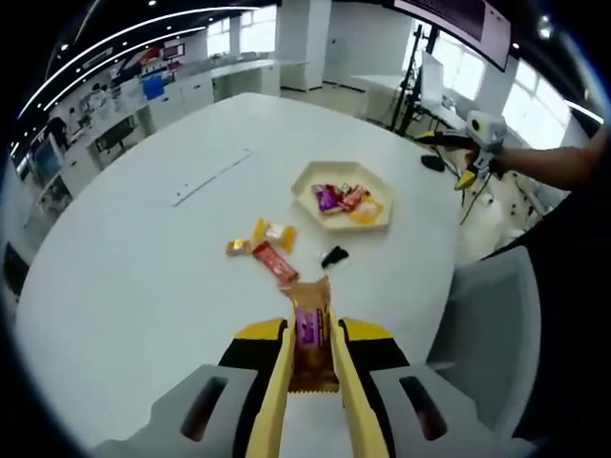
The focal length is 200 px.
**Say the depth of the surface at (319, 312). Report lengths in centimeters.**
12 cm

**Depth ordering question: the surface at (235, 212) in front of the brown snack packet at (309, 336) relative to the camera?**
no

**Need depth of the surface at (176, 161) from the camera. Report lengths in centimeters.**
49 cm

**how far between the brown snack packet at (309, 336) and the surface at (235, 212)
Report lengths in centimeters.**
33 cm

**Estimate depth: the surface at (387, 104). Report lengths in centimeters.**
189 cm

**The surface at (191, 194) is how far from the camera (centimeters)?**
41 cm

